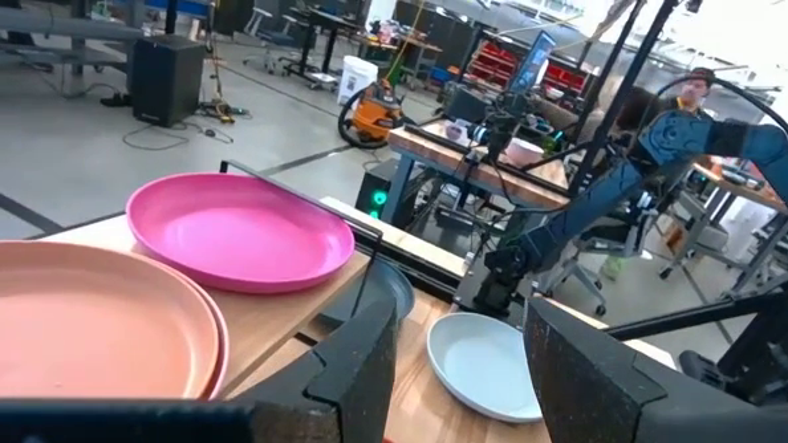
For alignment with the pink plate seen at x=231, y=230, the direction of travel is left.
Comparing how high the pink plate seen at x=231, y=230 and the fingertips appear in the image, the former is higher.
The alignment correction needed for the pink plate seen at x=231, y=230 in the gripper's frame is 198 mm to the left and 73 mm down.
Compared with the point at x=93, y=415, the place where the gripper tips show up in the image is higher.
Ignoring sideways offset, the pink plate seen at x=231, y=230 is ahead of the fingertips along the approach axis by 291 mm.
